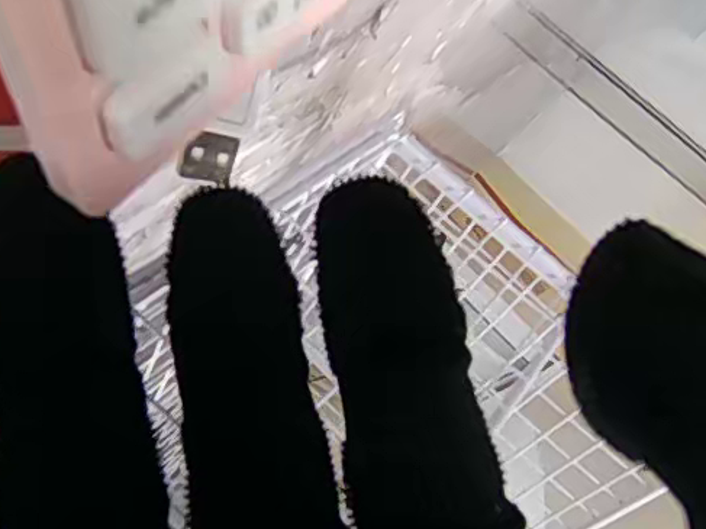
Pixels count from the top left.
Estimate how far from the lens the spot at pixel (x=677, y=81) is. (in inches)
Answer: 32.5 in.
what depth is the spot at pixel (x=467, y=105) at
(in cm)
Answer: 48.7 cm.
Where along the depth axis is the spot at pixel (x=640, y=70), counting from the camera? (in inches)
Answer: 32.8 in.
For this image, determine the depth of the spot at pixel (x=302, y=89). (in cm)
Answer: 24.5 cm.
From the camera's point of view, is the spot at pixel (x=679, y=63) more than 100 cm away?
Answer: No.
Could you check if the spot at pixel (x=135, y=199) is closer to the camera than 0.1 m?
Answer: No.
